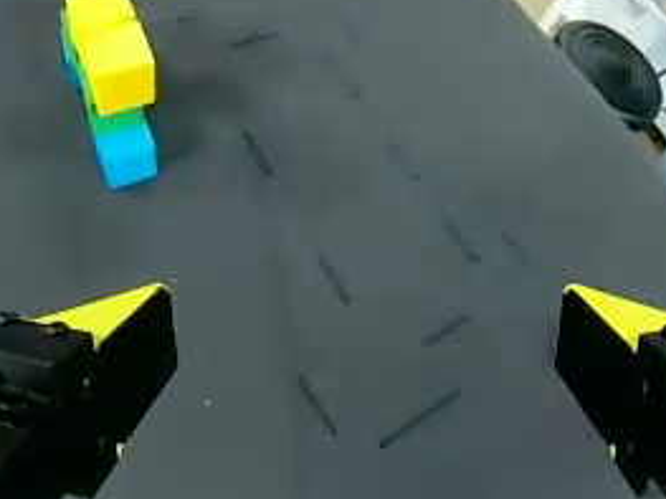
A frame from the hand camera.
the surface at (153, 244) distance from lens	28 cm
depth reading for the surface at (234, 176)	31 cm
front-most of the surface at (616, 87), the surface at (408, 414)	The surface at (408, 414)
depth at the surface at (571, 176)	37 cm
Euclidean the surface at (117, 24)–the surface at (571, 176)	32 cm
